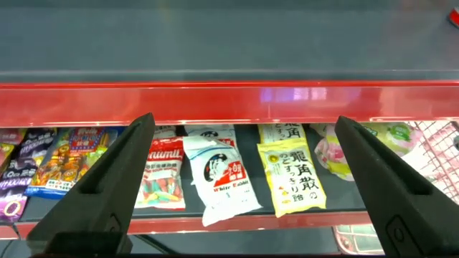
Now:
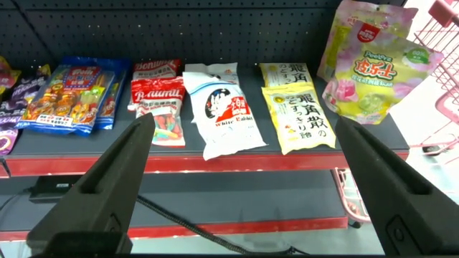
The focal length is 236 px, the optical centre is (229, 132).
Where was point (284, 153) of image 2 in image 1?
[278, 216]
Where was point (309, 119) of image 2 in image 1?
[301, 180]
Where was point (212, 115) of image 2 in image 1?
[211, 179]
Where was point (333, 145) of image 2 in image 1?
[324, 207]
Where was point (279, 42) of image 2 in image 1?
hidden
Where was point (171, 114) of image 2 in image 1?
[171, 177]
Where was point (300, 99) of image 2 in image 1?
[293, 158]
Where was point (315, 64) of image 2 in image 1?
hidden
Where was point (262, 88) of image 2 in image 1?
[258, 145]
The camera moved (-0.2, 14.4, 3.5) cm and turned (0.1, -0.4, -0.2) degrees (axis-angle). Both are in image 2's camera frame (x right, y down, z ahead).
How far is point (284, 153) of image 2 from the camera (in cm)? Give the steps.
In image 1: (278, 216)
Lens distortion: small
Without the rotation = (278, 216) rotated by (-0.1, 0.4, 0.2) degrees = (279, 217)
Shift in y = 217 - 153 = 64 px
Pixels from centre = 217 - 132 = 85 px
Depth = (focal length × move down - pixels from centre × move ahead) / shift = (236 × 14.4 - 85 × 3.5) / 64 = (3398.4 - 297.5) / 64 = 3100.9 / 64 = 48.5 cm
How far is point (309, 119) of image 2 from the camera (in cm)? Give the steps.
In image 1: (301, 180)
Lens distortion: small
Without the rotation = (301, 180) rotated by (-0.1, 0.4, 0.2) degrees = (303, 181)
Shift in y = 181 - 119 = 62 px
Pixels from centre = 181 - 132 = 49 px
Depth = (focal length × move down - pixels from centre × move ahead) / shift = (236 × 14.4 - 49 × 3.5) / 62 = (3398.4 - 171.5) / 62 = 3226.9 / 62 = 52.0 cm
